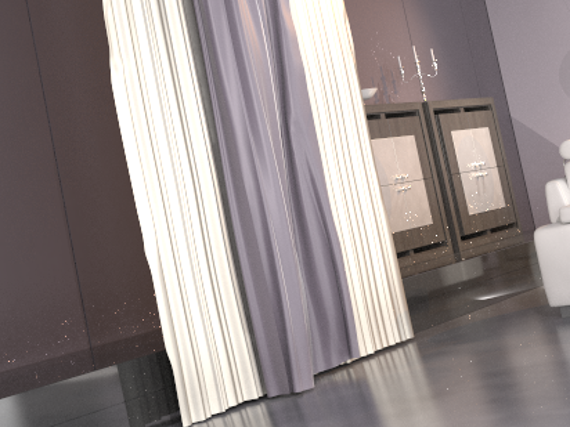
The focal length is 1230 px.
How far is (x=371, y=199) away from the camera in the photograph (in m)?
6.32

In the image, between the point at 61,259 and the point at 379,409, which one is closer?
the point at 379,409

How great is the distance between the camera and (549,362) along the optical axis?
473 cm

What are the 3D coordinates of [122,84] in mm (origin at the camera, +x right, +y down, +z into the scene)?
(-661, -523, 4937)

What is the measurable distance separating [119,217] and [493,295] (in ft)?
8.02

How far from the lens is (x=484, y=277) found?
7.52 metres

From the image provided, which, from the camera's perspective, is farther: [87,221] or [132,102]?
[87,221]

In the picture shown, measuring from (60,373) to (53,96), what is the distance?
1813 mm

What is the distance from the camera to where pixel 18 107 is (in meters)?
6.01

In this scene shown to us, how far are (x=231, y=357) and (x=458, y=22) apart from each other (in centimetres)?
568

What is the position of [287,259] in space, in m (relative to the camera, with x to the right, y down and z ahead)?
(0.01, 0.19, 5.29)

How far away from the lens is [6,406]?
14.3 feet

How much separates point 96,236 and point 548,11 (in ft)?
17.9

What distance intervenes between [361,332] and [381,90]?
3.29 metres

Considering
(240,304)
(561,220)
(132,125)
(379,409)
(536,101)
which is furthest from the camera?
(536,101)

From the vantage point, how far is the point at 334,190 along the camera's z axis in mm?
6060

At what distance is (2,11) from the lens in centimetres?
602

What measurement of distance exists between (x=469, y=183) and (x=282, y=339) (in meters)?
3.96

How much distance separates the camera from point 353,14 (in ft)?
28.9

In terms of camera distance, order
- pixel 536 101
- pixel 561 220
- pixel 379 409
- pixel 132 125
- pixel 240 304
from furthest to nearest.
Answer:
pixel 536 101
pixel 561 220
pixel 240 304
pixel 132 125
pixel 379 409

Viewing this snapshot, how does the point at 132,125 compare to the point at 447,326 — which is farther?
the point at 447,326

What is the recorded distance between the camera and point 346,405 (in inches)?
183

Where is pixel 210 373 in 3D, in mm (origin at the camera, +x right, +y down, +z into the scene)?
(-304, 652, 5058)
